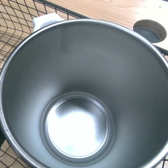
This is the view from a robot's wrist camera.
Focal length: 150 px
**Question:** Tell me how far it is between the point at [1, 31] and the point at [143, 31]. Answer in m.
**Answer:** 0.222 metres

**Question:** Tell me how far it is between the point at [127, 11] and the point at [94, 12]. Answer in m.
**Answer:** 0.057 metres

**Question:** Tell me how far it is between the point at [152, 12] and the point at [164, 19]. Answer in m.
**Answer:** 0.022 metres

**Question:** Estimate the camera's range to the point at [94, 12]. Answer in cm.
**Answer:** 25.6 centimetres

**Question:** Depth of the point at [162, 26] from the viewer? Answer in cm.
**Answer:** 25.3 centimetres

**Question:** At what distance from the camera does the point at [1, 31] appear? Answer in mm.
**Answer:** 219 millimetres

